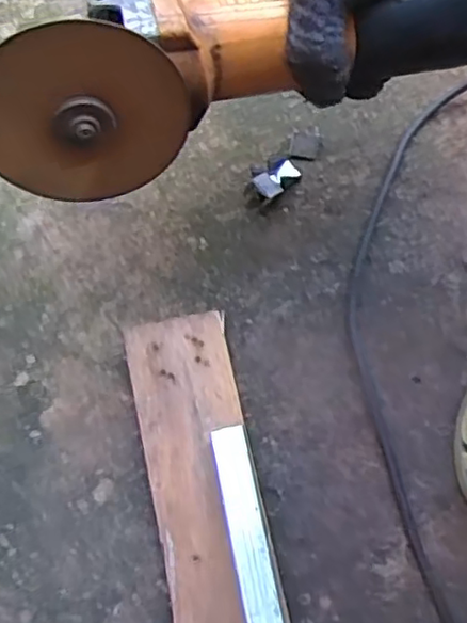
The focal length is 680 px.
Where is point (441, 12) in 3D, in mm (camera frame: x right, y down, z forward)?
(114, -163, 356)

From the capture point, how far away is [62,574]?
39.8cm

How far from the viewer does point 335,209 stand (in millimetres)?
478

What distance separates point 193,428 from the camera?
407 millimetres

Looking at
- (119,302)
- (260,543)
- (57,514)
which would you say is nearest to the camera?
(260,543)

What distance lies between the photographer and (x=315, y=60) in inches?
13.02

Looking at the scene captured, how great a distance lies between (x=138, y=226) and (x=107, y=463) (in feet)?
0.54

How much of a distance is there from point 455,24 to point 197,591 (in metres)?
0.34

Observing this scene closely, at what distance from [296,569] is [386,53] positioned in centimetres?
29.5

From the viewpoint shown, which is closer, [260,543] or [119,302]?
[260,543]

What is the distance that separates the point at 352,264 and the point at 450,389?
10.5 cm

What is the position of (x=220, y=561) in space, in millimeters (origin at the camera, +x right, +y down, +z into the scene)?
(-7, 138, 384)

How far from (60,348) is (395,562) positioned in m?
0.24

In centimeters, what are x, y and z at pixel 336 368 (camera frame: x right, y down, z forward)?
(6.7, 3.7, 43.8)

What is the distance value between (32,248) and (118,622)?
0.24 meters

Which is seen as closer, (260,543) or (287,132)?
(260,543)

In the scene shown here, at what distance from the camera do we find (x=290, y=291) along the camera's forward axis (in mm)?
457

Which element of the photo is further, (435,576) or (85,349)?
(85,349)

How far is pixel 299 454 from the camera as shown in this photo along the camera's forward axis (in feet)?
1.38

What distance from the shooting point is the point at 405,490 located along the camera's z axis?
411mm

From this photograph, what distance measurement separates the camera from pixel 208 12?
1.107 feet

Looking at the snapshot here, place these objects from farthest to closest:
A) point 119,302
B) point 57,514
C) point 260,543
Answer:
point 119,302 → point 57,514 → point 260,543

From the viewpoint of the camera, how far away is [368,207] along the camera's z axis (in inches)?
18.83
